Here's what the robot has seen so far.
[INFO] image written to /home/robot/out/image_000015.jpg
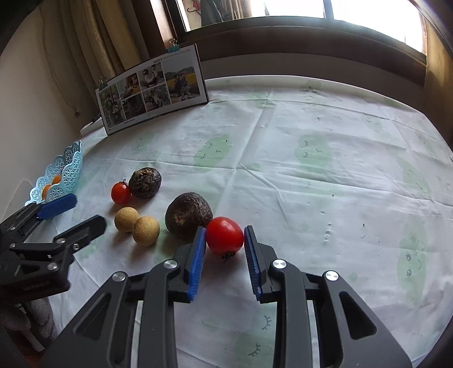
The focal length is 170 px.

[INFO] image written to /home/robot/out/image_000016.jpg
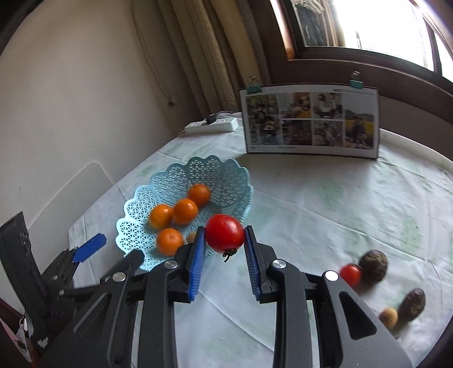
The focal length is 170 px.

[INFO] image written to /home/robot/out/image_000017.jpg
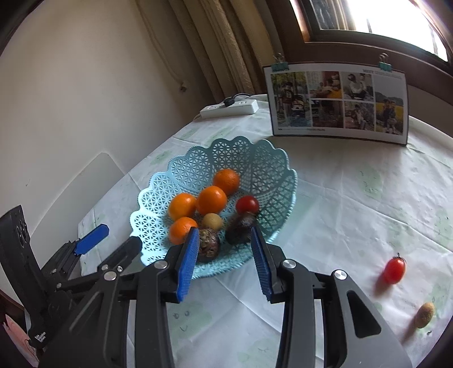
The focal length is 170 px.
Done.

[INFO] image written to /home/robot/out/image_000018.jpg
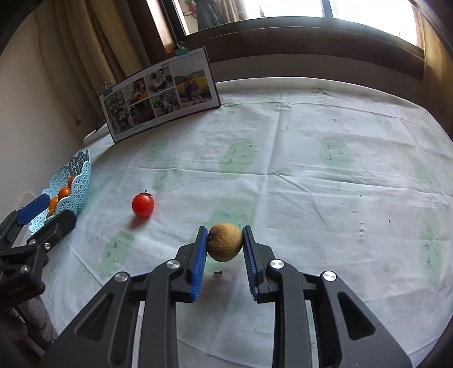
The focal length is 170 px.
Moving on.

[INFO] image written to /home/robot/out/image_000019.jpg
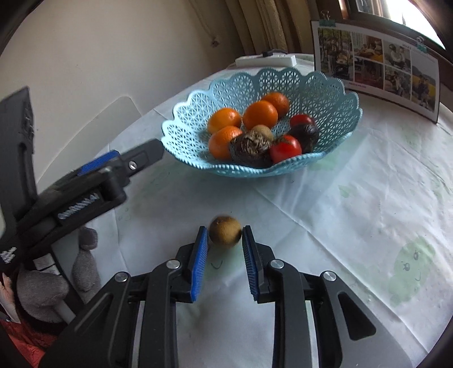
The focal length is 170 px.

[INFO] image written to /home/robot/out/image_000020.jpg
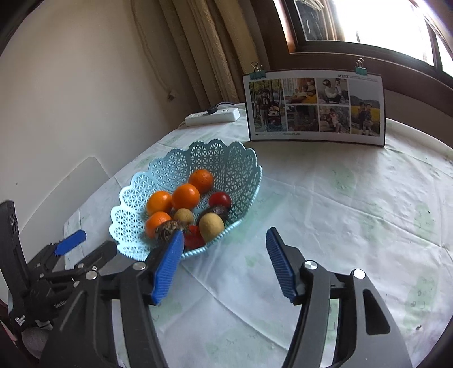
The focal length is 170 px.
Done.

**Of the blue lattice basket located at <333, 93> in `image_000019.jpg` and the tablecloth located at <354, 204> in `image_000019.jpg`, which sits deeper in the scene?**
The blue lattice basket.

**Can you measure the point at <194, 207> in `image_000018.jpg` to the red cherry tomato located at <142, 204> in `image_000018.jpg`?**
5.8 cm.

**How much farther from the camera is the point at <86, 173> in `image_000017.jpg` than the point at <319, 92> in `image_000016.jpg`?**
31.6 cm.

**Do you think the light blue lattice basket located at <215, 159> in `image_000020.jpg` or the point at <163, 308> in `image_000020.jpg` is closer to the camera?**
The point at <163, 308> in `image_000020.jpg`.

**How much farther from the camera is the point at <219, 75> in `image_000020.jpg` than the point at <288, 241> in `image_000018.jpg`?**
54.1 cm.

